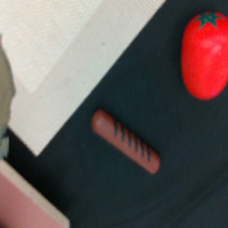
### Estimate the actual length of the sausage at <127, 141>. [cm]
Roughly 11.4 centimetres.

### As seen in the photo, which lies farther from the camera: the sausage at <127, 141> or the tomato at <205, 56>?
The sausage.

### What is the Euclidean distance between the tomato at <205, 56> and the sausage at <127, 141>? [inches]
Roughly 4.8 inches.

